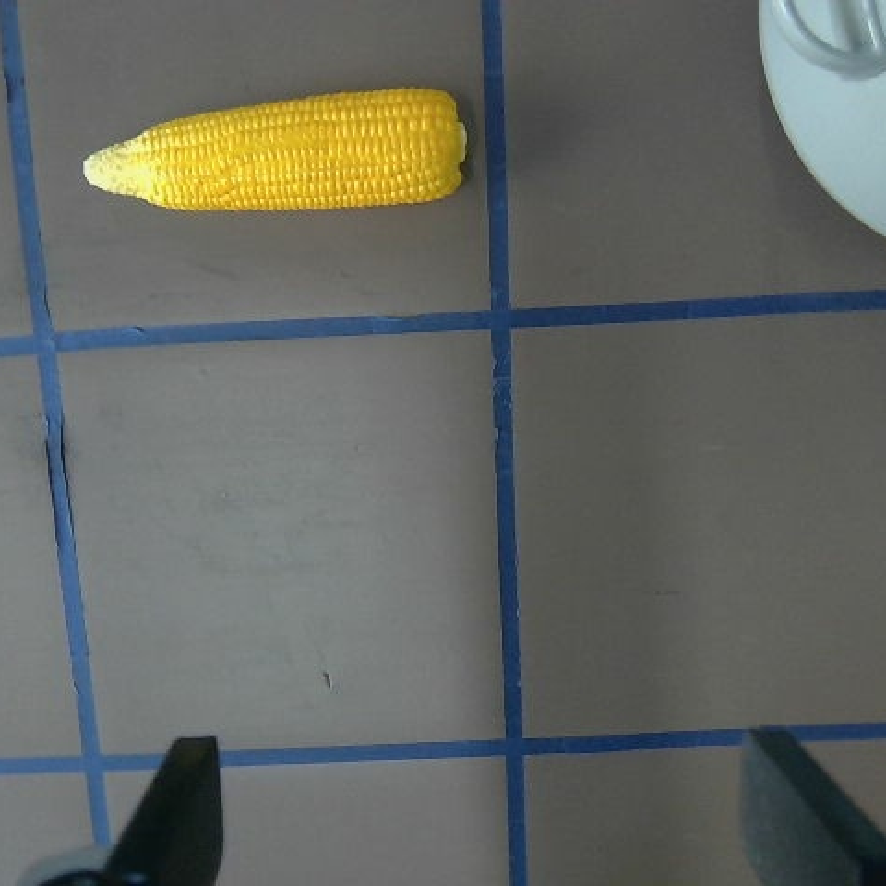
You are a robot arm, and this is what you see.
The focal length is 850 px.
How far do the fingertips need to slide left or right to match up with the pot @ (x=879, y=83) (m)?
0.167 metres right
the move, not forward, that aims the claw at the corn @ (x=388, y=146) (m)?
0.021 metres left; 0.168 metres up
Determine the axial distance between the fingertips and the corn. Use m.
0.245 metres
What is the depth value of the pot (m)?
0.323 metres
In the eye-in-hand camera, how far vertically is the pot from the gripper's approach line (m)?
0.177 metres up
